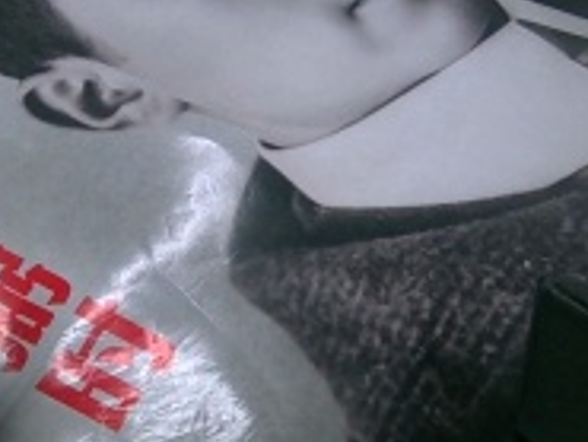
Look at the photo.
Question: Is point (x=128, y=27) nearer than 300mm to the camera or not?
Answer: Yep

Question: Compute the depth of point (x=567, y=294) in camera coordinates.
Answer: Roughly 89mm

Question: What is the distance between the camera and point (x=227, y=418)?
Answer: Roughly 99mm

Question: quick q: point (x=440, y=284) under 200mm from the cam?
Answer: Yep

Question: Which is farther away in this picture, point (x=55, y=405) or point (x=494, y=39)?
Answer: Point (x=494, y=39)

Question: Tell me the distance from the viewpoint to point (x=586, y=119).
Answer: Roughly 139mm

